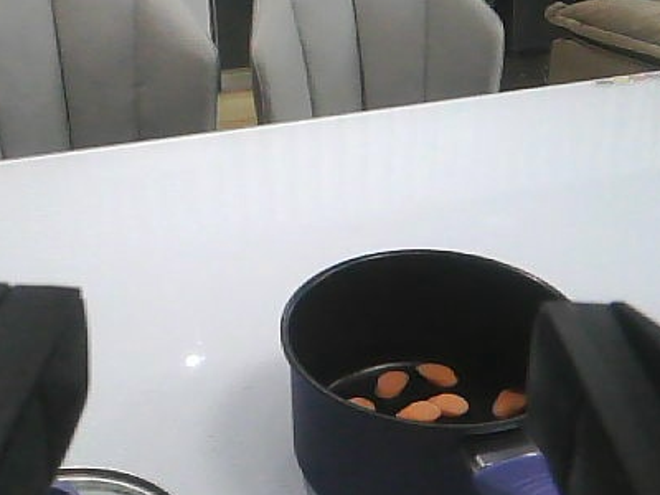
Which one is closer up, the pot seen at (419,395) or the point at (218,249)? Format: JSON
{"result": "pot seen at (419,395)"}
